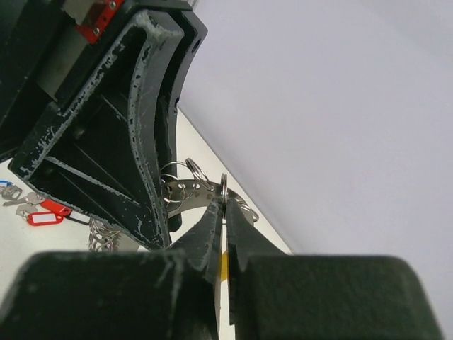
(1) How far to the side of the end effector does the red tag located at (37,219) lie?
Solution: Left: 28 cm
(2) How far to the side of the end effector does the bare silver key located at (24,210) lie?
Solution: Left: 30 cm
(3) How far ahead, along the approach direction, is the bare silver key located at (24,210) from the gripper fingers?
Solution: 13 cm
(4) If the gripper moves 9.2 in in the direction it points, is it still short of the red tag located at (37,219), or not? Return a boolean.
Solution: False
